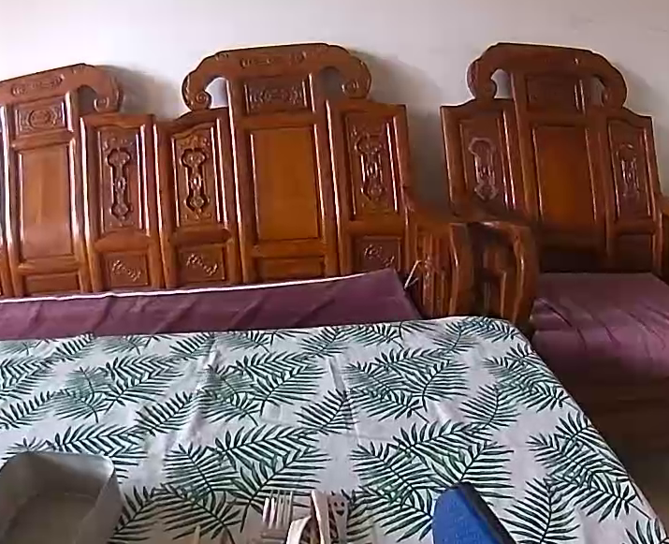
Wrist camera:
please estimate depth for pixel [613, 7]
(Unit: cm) Its depth is about 153.5 cm.
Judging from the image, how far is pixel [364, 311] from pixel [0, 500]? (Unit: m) Best guess: 0.950 m.
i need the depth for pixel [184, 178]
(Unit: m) 1.549 m from the camera.
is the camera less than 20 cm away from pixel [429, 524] no
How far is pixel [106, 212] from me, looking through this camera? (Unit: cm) Estimated at 154.4 cm.
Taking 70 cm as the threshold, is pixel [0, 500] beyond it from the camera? no
